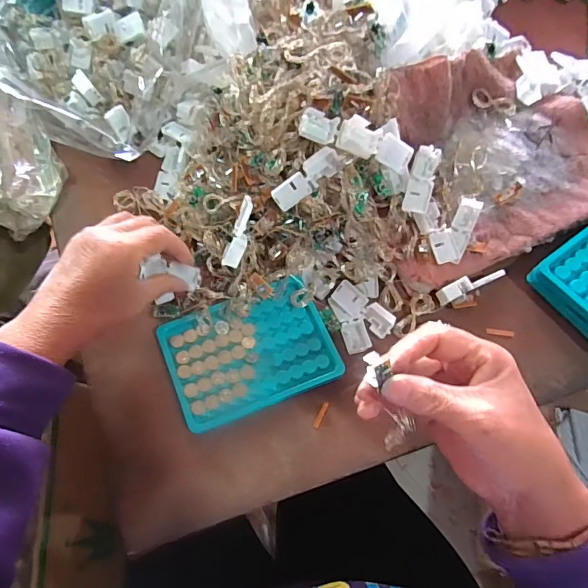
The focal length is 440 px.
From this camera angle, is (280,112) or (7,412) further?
(280,112)

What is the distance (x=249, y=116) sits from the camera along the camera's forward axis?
0.350 metres

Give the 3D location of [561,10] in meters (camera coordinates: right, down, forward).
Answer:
(0.293, -0.310, 0.574)

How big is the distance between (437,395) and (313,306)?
0.153 m

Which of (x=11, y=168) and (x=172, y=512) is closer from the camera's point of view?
(x=172, y=512)

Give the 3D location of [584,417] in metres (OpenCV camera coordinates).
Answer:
(0.649, 0.290, 1.046)

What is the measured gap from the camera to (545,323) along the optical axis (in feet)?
1.306

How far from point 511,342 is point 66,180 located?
1.446ft

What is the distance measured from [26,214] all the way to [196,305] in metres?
0.203

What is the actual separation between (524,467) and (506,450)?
0.043 feet

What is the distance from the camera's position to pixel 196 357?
34.8cm

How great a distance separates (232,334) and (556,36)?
503 millimetres

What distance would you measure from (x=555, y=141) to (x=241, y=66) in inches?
12.06

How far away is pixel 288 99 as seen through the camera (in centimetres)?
35.2

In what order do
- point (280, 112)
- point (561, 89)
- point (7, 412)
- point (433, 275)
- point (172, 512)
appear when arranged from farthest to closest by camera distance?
point (561, 89) > point (433, 275) > point (280, 112) > point (172, 512) > point (7, 412)

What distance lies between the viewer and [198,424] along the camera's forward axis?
0.324 meters

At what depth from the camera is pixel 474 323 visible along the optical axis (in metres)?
0.391

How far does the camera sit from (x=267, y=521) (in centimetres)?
53.3

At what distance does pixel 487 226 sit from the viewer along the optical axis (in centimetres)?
41.8

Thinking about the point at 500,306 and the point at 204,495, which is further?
the point at 500,306

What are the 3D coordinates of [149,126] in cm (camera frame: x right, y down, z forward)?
(-14.5, -16.2, 44.6)

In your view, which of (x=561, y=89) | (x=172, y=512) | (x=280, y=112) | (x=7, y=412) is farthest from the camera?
(x=561, y=89)

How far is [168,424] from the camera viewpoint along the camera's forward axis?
331mm
